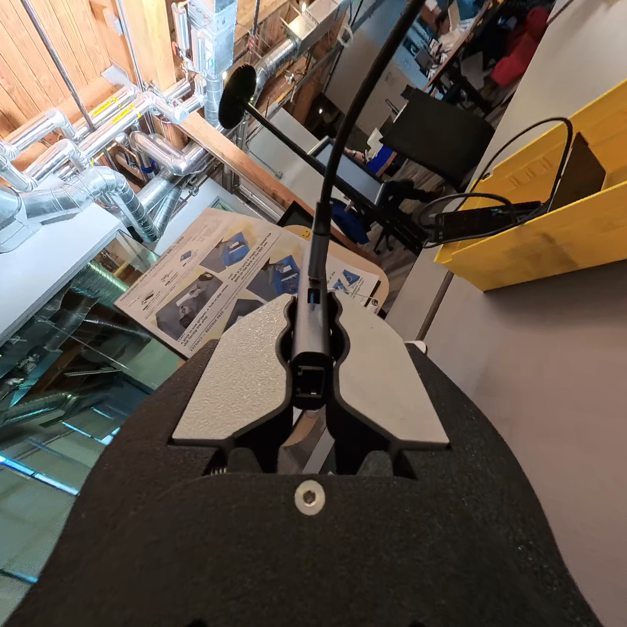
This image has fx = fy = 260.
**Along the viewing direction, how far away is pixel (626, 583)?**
17 cm.

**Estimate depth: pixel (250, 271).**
46 cm.

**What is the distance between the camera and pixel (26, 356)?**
319 cm.

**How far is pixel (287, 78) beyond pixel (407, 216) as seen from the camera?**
165 cm.

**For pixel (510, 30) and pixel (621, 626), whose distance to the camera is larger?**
Pixel (510, 30).

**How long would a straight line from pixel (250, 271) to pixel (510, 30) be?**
564 cm.

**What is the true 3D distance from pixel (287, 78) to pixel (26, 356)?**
539 cm.

